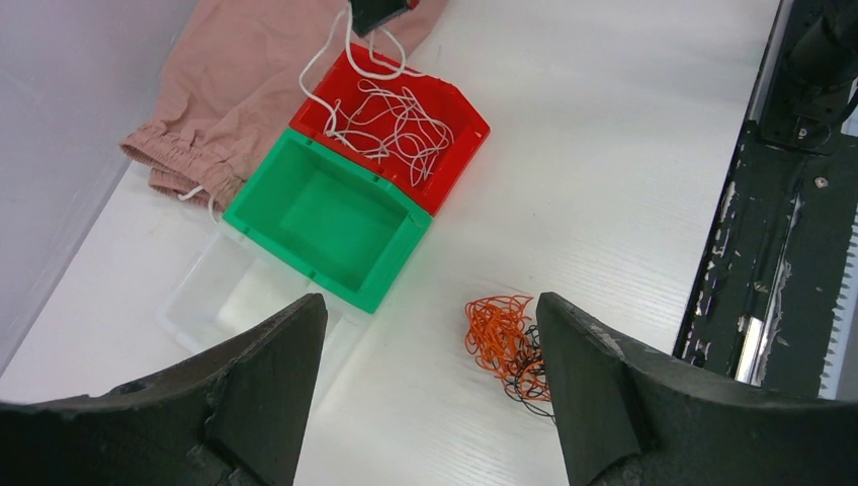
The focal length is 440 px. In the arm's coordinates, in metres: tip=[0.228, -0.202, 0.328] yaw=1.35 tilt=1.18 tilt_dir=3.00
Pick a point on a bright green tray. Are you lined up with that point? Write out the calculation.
Bright green tray: at (326, 215)
Where the gripper would land if lowered vertically: (493, 347)
Offset right in the image ~ -0.191 m
Offset up in the image ~ 0.158 m
Image right, in the arm's axes = (cos(yaw), sin(yaw)) = (cos(1.35), sin(1.35)) = (0.219, 0.976)
Image up, in the arm's axes = (-sin(yaw), cos(yaw)) = (-0.976, 0.219)
Move = offset right * image right + offset up * image up = -0.191 * (0.219, 0.976) + 0.158 * (-0.976, 0.219) = (-0.196, -0.152) m
Goal = tip + move = (0.228, -0.202) + (-0.196, -0.152) = (0.032, -0.354) m
Length of the move = sqrt((-0.196)**2 + (-0.152)**2) = 0.248 m
Lined up (within 0.02 m)? 0.248 >= 0.02, so no
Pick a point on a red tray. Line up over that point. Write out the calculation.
Red tray: at (445, 103)
Where the gripper would land if lowered vertically: (493, 347)
Offset right in the image ~ -0.038 m
Offset up in the image ~ 0.260 m
Image right, in the arm's axes = (cos(yaw), sin(yaw)) = (cos(1.35), sin(1.35)) = (0.219, 0.976)
Image up, in the arm's axes = (-sin(yaw), cos(yaw)) = (-0.976, 0.219)
Move = offset right * image right + offset up * image up = -0.038 * (0.219, 0.976) + 0.260 * (-0.976, 0.219) = (-0.262, 0.020) m
Goal = tip + move = (0.228, -0.202) + (-0.262, 0.020) = (-0.034, -0.182) m
Length of the move = sqrt((-0.262)**2 + 0.020**2) = 0.263 m
Lined up before the move (within 0.02 m)? 0.263 >= 0.02, so no
